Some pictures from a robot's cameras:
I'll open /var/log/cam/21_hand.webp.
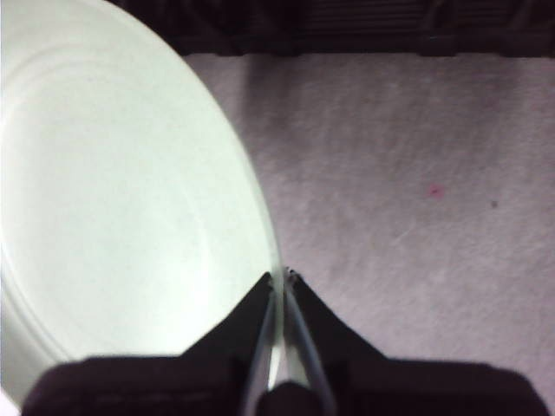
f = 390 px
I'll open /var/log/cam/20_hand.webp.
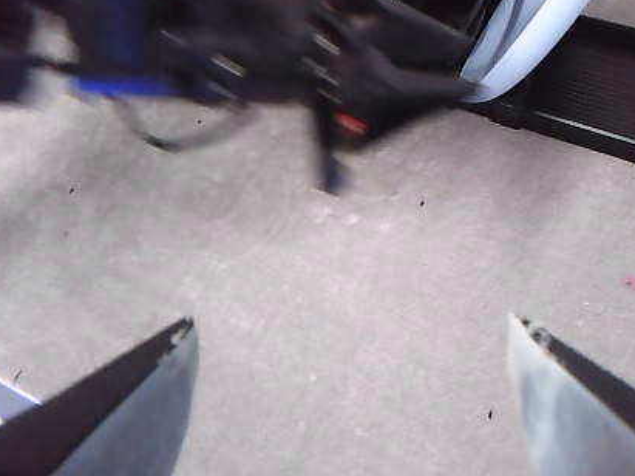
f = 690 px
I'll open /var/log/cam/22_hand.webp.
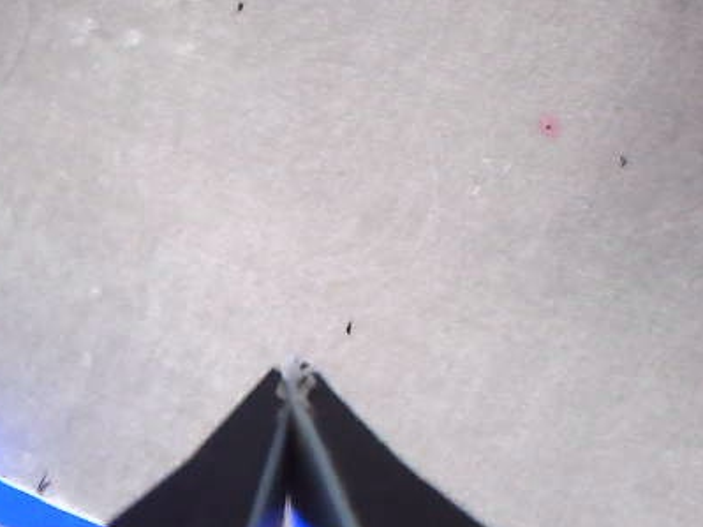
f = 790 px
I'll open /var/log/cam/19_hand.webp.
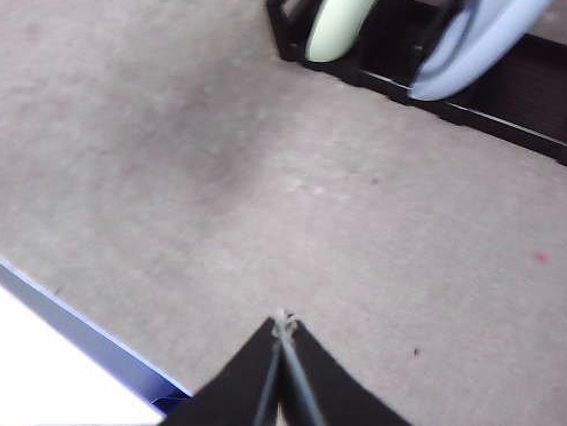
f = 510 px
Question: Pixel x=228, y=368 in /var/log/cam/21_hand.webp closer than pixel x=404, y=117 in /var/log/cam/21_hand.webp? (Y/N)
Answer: Y.

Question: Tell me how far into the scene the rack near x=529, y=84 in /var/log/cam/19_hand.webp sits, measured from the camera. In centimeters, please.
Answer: Approximately 50.4 cm.

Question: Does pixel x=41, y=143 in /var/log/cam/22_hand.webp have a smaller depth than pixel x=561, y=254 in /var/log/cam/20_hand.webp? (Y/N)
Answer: Y.

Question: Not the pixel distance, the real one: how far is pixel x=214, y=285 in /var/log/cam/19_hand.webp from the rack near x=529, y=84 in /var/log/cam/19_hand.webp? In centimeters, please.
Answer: Approximately 36.0 cm.

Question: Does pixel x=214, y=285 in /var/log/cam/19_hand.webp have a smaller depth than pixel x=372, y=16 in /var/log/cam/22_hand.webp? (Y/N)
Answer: N.

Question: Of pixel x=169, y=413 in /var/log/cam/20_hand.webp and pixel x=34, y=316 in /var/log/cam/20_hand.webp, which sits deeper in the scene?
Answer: Pixel x=34, y=316 in /var/log/cam/20_hand.webp.

